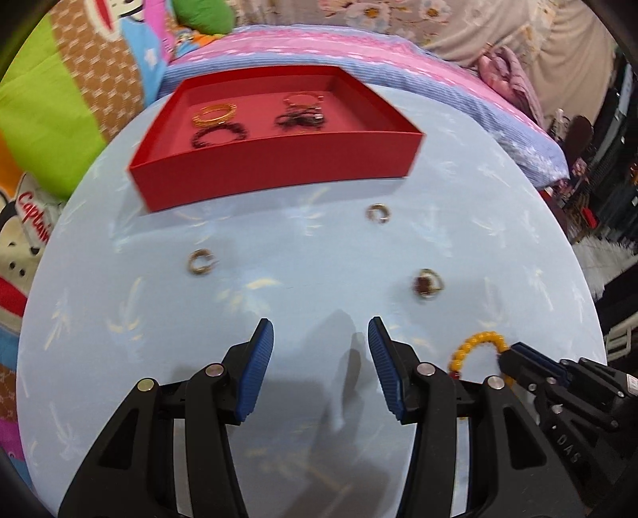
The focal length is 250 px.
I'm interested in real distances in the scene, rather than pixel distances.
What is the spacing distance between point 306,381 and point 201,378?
6.6 centimetres

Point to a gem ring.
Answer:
(428, 284)

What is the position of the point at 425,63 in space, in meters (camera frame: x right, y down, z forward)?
(0.381, -0.702, 0.609)

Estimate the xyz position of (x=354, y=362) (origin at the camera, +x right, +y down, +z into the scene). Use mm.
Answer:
(20, 58, 128)

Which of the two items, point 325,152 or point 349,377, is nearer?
point 349,377

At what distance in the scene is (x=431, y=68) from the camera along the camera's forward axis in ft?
1.842

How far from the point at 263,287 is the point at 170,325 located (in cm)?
6.5

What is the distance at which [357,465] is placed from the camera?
0.095 meters

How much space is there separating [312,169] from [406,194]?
89mm

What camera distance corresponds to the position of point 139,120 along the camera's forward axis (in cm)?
26.8

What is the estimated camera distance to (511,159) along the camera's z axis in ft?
1.025

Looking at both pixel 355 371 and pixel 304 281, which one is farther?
pixel 304 281

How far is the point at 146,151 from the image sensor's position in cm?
15.8

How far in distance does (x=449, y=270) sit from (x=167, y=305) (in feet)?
0.657

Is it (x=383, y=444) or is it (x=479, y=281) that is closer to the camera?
(x=383, y=444)

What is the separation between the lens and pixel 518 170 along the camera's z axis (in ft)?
0.967

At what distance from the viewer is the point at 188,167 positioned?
5.85 inches

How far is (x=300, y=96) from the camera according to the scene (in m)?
0.310

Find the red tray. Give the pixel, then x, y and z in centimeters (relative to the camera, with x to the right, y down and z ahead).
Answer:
(275, 175), at (-3.4, -6.5, 18.1)
